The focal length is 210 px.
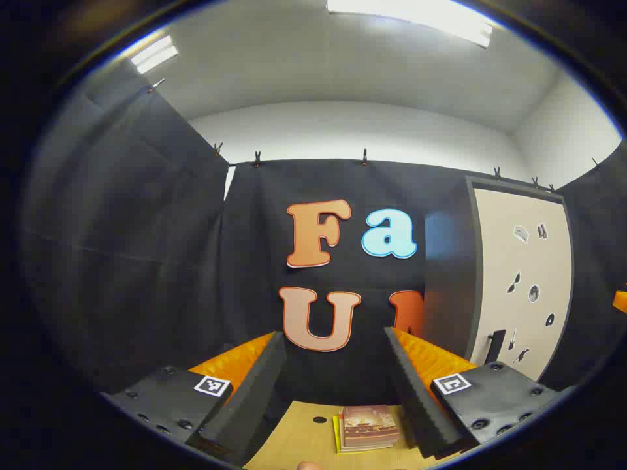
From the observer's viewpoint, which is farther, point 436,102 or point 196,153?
point 436,102

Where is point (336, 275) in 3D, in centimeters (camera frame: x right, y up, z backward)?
(9.4, -18.8, -84.1)

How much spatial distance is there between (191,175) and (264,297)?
69.7 centimetres

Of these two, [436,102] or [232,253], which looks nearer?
[232,253]

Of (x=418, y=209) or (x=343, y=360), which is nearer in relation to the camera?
(x=343, y=360)

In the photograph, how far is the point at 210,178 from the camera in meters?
0.93

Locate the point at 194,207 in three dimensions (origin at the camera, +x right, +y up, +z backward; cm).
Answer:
(-52.5, 13.5, -80.8)

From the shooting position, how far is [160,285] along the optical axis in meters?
0.56

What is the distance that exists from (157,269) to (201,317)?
35.3 centimetres

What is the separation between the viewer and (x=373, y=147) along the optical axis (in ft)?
5.06

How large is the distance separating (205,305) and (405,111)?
2.39m

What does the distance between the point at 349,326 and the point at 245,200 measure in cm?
85.0

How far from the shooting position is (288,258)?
0.91 m

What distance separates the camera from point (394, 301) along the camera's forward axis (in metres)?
0.73

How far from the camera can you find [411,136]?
59.87 inches

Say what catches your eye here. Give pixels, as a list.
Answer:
- counter (301, 437)
- cabinet (520, 281)

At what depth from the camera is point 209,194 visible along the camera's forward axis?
935mm

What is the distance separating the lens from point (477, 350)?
0.26m
